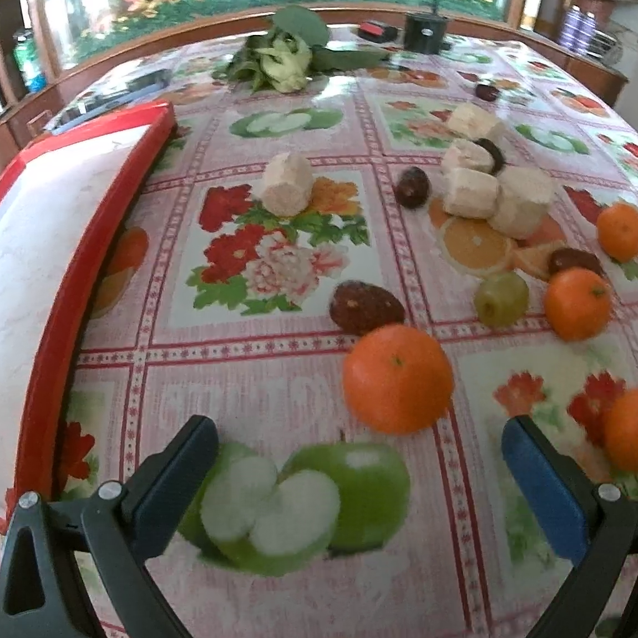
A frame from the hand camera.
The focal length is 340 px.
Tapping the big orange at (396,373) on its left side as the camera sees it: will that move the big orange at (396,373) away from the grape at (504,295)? No
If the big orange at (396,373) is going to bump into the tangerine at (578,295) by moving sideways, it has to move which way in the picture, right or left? Right
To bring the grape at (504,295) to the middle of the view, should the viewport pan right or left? Right
